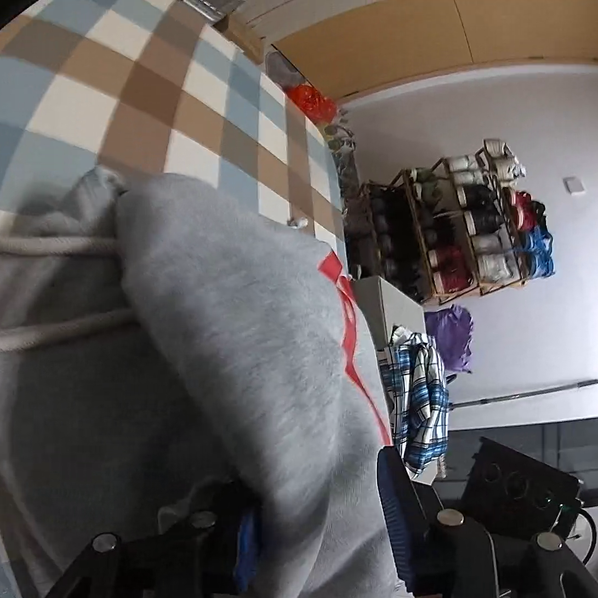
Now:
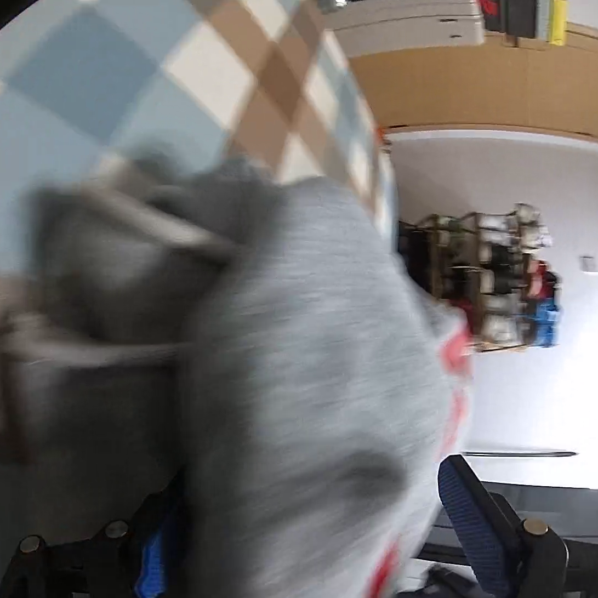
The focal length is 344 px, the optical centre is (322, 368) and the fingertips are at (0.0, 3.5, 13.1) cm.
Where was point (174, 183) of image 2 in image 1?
[54, 211]
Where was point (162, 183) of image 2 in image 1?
[45, 215]
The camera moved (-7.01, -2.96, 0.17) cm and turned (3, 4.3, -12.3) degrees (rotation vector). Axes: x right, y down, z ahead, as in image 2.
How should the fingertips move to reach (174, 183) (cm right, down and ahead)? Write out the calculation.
In image 1: (54, 211)
Lens distortion: too large to triangulate
Depth ≈ 12.7 cm
Right of the camera ≈ -6.6 cm
Down from the camera ≈ -8.3 cm
Offset = (right, down, depth) - fingertips = (-6.6, -8.3, 12.7) - (0.0, 3.5, 13.1) = (-6.6, -11.8, -0.4) cm
Between the fingers? no
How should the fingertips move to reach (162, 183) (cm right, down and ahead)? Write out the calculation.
In image 1: (45, 215)
Lens distortion: too large to triangulate
Depth ≈ 12.0 cm
Right of the camera ≈ -6.9 cm
Down from the camera ≈ -7.9 cm
Offset = (right, down, depth) - fingertips = (-6.9, -7.9, 12.0) - (0.0, 3.5, 13.1) = (-6.9, -11.4, -1.1) cm
Between the fingers? no
